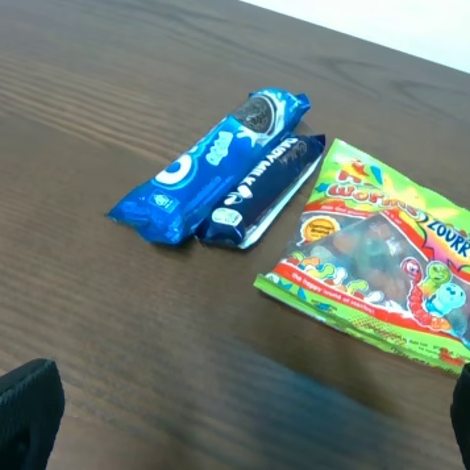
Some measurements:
What distance is the navy slim bar wrapper @ <238, 221> from the camera at? [cm] Round it. Use a full sentence. The navy slim bar wrapper @ <238, 221> lies at roughly 27 cm from the camera.
Is the blue cookie packet @ <170, 202> on the left or right of the gripper as seen in the photo? Use a full sentence. From the hand's current position, the blue cookie packet @ <170, 202> is to the left.
How far to go forward till I'm level with the blue cookie packet @ <170, 202>? [cm] Round it. Use a full sentence. Along the gripper's pointing direction, the blue cookie packet @ <170, 202> lies ahead of the fingertips by 16 cm.
The navy slim bar wrapper @ <238, 221>, left or right of the fingertips, and how much? [cm] Round it. Use a full sentence. Relative to the jaws, the side-to-side position of the navy slim bar wrapper @ <238, 221> is 1 cm left.
